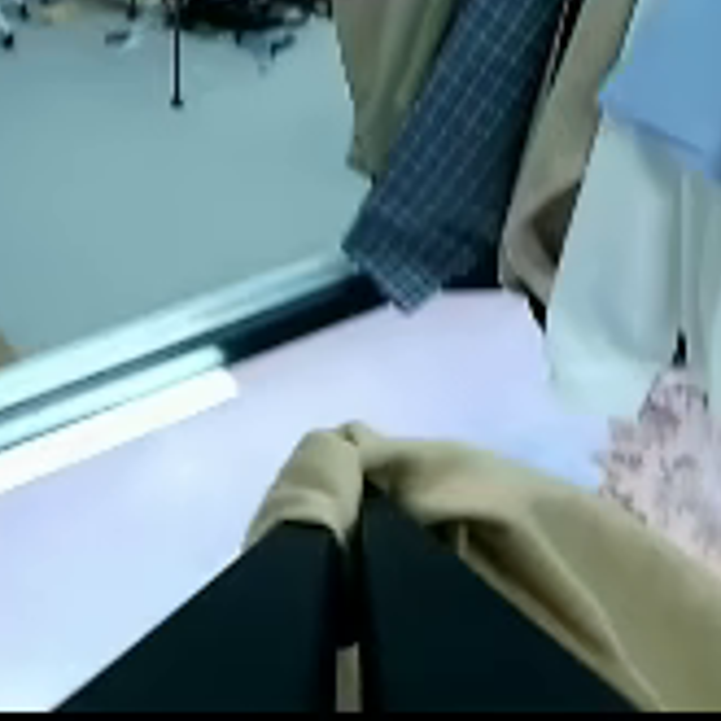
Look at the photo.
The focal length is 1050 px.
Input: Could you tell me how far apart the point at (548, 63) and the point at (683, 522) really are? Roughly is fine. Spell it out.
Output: fifteen inches
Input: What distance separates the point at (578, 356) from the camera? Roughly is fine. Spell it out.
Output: thirty-six inches
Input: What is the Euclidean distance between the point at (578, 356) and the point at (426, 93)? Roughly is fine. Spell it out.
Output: ten inches
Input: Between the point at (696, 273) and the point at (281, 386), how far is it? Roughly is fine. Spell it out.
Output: sixteen inches
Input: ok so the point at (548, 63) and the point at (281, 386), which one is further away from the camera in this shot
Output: the point at (281, 386)
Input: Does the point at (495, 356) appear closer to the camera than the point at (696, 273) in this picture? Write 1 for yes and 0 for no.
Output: 0
